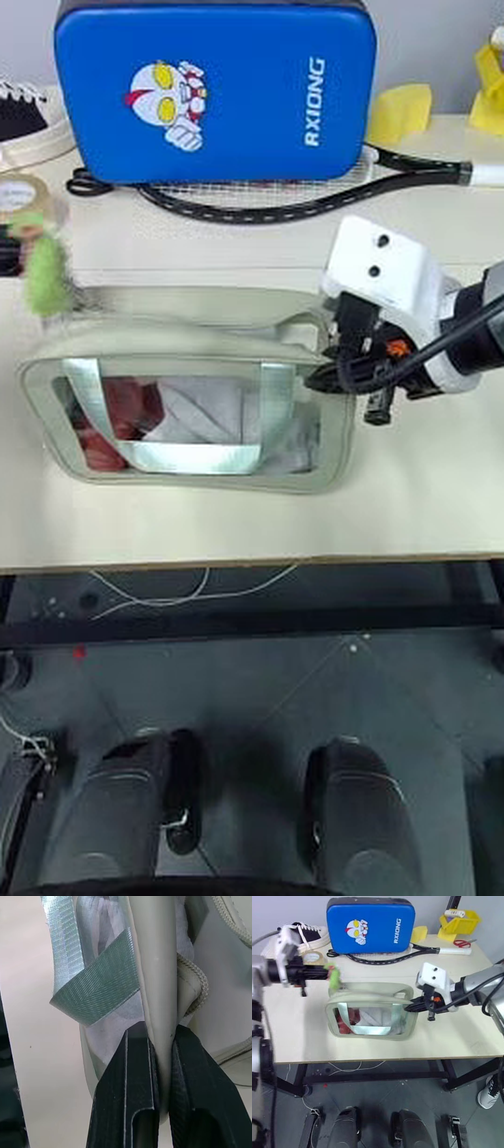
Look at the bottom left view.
Measured from the camera, the surface at (154, 1042) is 72 mm away.
Along the camera's viewing axis, the surface at (159, 1062) is 72 mm out.
Measured point to point, the surface at (43, 1109) and the surface at (154, 1042) are 176 mm apart.
The distance between the lens and the surface at (133, 1070) is 65 mm.
Comparing the surface at (35, 1131) with the surface at (128, 912), the object at greater depth is the surface at (35, 1131).
By my estimate, the surface at (43, 1109) is 217 mm from the camera.
The distance between the lens and the surface at (173, 1069) is 71 mm.
Measured point to point, the surface at (159, 1062) and the surface at (173, 1069) are 4 mm apart.
